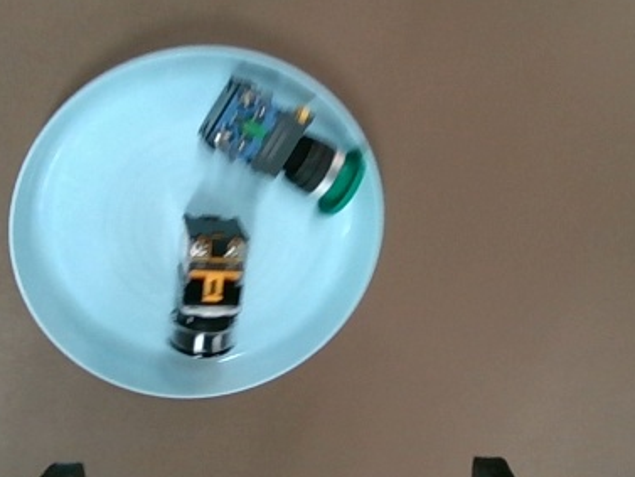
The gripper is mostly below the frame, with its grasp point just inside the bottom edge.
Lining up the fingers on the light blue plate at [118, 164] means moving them 9.0 centimeters left and 7.9 centimeters up.
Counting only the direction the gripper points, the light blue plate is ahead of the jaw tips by 16.0 centimeters.
